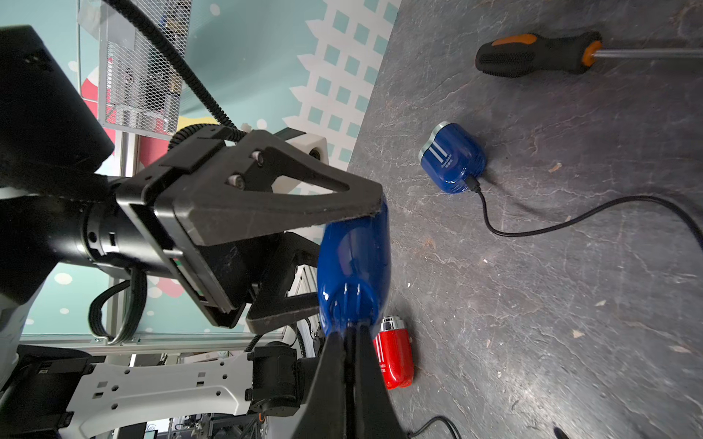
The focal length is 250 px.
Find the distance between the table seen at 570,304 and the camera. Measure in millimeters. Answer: Roughly 170 mm from the viewpoint.
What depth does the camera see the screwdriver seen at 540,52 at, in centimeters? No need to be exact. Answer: Roughly 19 cm.
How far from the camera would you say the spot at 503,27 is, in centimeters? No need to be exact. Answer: 26 cm.
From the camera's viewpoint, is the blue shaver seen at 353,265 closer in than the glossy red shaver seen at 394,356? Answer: yes
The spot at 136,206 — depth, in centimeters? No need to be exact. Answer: About 10 cm from the camera.
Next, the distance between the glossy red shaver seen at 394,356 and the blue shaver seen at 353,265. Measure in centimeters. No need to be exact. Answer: approx 22 cm
